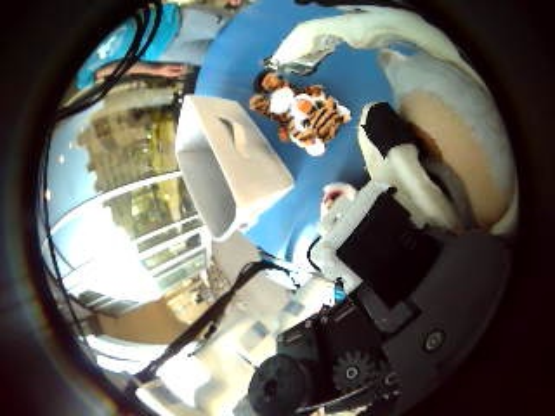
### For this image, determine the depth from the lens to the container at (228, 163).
about 202 mm

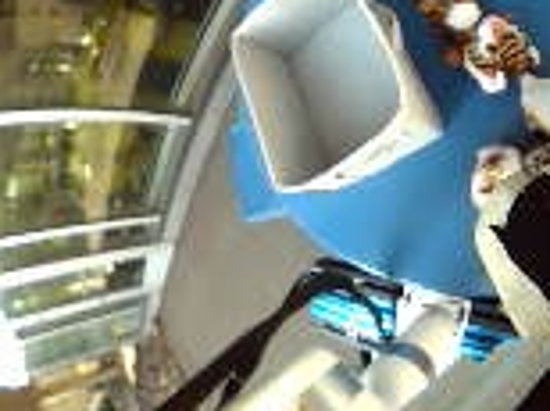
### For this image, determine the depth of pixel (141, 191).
about 2520 mm

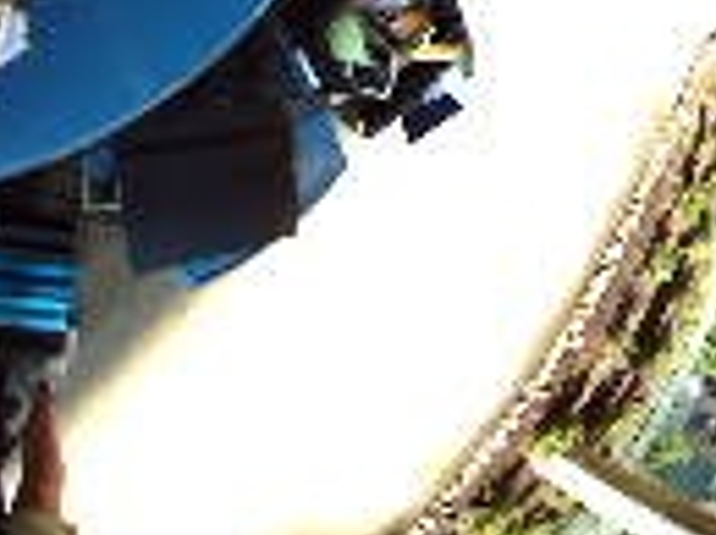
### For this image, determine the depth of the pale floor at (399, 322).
about 2140 mm

